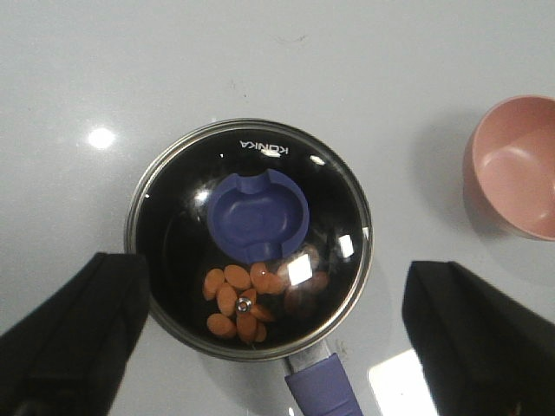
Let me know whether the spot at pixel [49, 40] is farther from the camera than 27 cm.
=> yes
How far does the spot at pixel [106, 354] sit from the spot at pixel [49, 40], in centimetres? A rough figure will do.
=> The distance is about 44 cm.
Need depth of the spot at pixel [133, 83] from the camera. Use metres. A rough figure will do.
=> Depth: 0.42 m.
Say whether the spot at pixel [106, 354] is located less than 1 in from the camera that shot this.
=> no
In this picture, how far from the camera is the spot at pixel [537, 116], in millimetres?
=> Close to 403 mm.
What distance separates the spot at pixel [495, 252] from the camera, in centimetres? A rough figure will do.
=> The spot at pixel [495, 252] sits about 41 cm away.
